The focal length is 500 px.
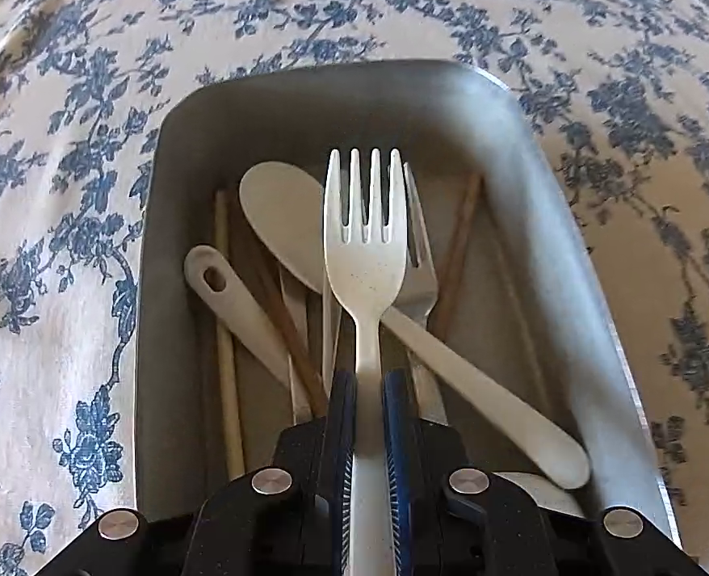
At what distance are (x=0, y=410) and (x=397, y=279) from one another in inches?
6.46

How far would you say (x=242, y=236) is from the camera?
0.190 m

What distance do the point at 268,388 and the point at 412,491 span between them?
0.090 metres

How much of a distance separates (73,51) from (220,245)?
0.206 m

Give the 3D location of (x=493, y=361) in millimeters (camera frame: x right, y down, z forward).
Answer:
(49, 26, 168)

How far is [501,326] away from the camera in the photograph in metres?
0.174

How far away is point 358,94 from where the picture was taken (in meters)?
0.175

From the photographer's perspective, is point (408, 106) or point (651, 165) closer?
point (408, 106)

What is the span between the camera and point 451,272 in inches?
7.24

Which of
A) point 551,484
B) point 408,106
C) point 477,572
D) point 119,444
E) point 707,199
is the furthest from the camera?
point 707,199

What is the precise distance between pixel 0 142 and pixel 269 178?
191mm

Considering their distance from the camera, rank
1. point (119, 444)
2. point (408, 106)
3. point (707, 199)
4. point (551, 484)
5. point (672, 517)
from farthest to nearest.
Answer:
1. point (707, 199)
2. point (408, 106)
3. point (119, 444)
4. point (551, 484)
5. point (672, 517)

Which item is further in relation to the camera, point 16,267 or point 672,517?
point 16,267

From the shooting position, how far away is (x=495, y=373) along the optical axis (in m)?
0.166

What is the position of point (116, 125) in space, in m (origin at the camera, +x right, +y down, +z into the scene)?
(-0.125, -0.083, 0.228)

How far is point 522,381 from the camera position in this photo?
0.164m

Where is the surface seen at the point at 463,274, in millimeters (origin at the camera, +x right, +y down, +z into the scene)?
(41, -5, 184)

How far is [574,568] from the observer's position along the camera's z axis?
6.6 cm

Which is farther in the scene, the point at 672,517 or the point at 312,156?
the point at 312,156

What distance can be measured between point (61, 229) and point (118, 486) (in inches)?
4.68

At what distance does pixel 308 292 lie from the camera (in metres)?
0.178

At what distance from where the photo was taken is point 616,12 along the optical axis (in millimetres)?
285

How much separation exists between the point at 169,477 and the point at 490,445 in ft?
0.327
